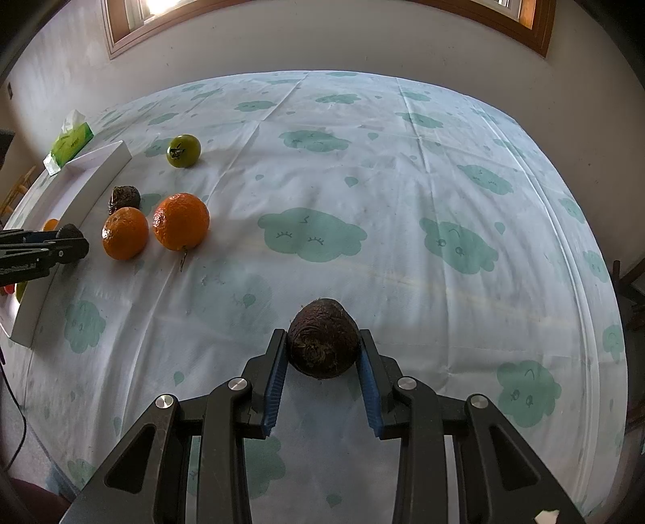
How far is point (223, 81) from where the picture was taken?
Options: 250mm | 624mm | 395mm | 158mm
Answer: 395mm
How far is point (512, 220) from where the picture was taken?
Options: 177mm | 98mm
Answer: 177mm
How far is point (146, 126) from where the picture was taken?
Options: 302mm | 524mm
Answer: 302mm
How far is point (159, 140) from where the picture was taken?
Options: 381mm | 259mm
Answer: 259mm
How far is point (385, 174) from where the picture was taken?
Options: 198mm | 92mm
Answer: 198mm
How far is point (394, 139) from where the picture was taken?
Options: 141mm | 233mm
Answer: 233mm
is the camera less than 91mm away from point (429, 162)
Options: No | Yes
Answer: No
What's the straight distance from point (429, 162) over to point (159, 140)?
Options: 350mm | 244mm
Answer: 350mm
